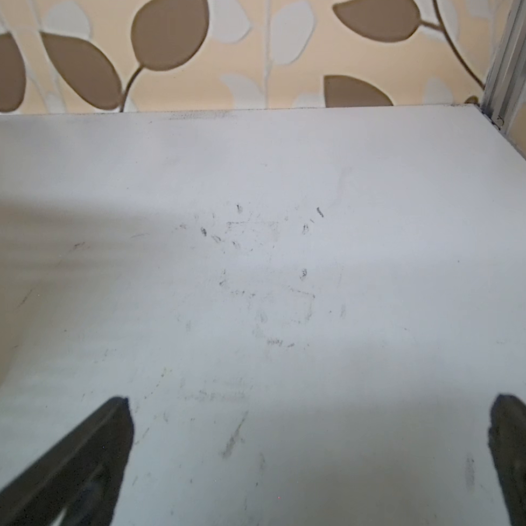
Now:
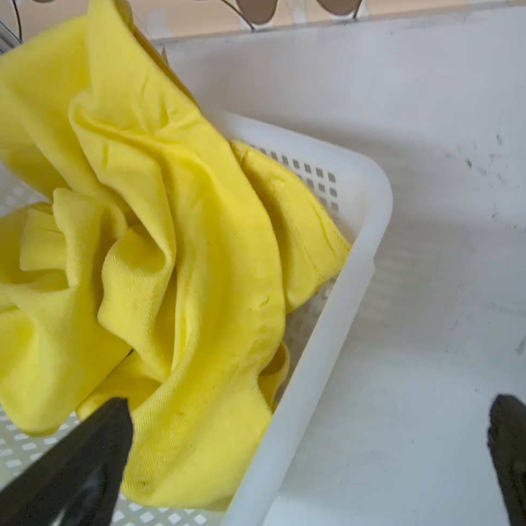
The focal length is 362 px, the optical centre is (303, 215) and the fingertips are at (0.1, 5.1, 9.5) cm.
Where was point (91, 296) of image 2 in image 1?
out of view
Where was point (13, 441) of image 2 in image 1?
out of view
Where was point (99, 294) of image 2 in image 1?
out of view
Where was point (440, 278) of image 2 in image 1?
[140, 367]
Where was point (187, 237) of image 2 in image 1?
out of view
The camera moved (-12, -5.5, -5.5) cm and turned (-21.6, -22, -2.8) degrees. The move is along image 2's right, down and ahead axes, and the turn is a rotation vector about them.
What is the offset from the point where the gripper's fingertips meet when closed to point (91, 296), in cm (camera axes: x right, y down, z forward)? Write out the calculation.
In image 1: out of view, so can't triangulate
Estimated depth ≈ 25.0 cm
Right of the camera ≈ -14.7 cm
Down from the camera ≈ 5.3 cm
Offset = (right, down, depth) − fingertips = (-14.7, 5.3, 25.0) − (0.1, 5.1, 9.5) = (-14.8, 0.2, 15.5) cm
Between the fingers? no
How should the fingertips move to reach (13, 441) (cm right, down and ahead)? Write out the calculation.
In image 1: out of view, so can't triangulate
Estimated depth ≈ 23.3 cm
Right of the camera ≈ -18.8 cm
Down from the camera ≈ 13.6 cm
Offset = (right, down, depth) − fingertips = (-18.8, 13.6, 23.3) − (0.1, 5.1, 9.5) = (-18.9, 8.5, 13.8) cm
Between the fingers? no
